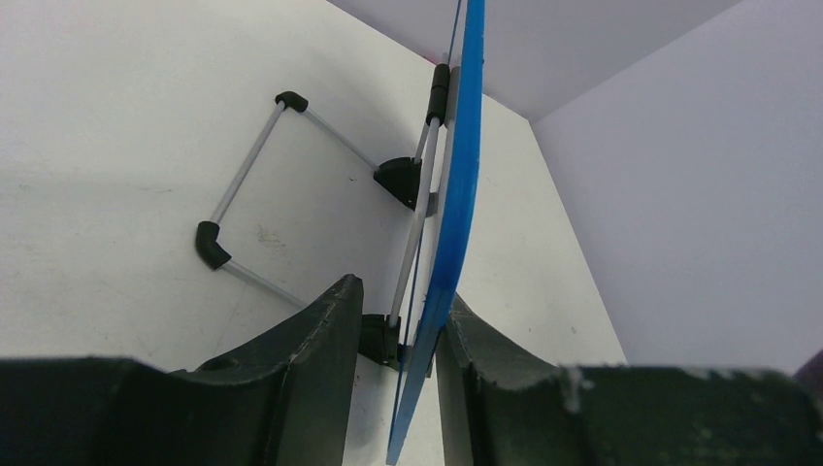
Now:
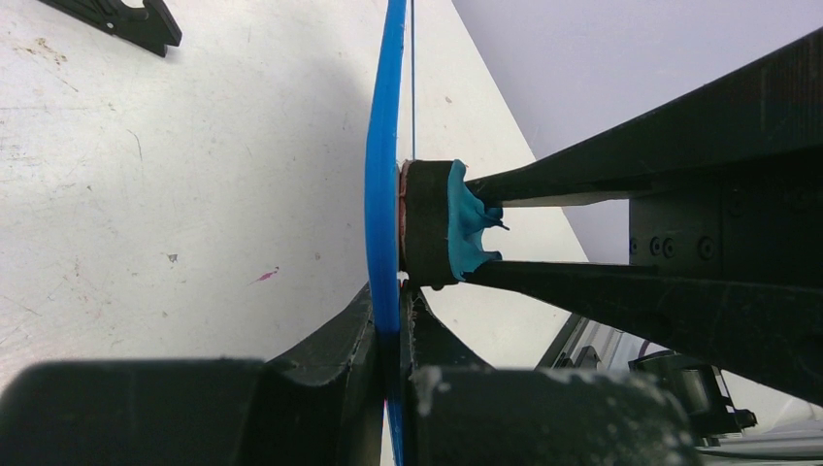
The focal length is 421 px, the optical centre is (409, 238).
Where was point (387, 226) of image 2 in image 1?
moved
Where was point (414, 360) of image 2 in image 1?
on the gripper
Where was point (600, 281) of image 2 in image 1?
moved
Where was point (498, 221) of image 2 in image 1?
moved
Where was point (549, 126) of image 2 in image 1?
[650, 348]
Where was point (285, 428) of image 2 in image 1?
on the gripper
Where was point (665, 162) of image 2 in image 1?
moved
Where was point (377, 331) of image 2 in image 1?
on the gripper
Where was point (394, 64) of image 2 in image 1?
moved
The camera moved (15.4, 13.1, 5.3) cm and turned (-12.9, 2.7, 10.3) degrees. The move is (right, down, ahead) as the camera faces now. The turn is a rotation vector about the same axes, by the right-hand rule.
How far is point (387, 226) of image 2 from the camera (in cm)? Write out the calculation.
Match in image 1: it moved, so can't triangulate
Depth: about 8.0 cm
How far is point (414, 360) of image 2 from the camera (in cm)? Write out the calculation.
Match in image 1: it moves with the camera, so can't triangulate
Depth: about 7.9 cm
